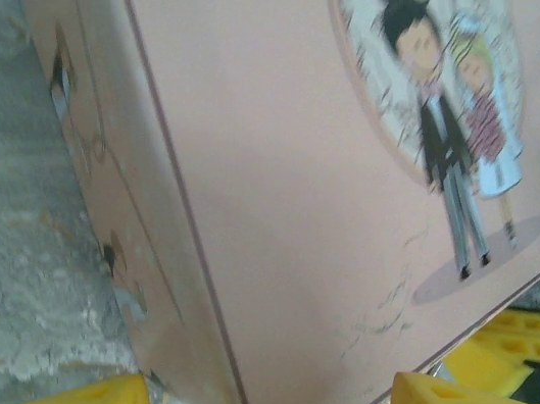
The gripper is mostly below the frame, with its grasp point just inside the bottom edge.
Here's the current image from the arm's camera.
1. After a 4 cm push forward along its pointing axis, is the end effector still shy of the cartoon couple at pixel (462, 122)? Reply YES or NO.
YES
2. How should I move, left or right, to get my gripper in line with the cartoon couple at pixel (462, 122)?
Right for the cartoon couple at pixel (462, 122).
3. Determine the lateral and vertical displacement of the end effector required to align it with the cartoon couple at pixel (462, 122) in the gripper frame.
It's 7.0 cm right and 5.0 cm up in the gripper's frame.
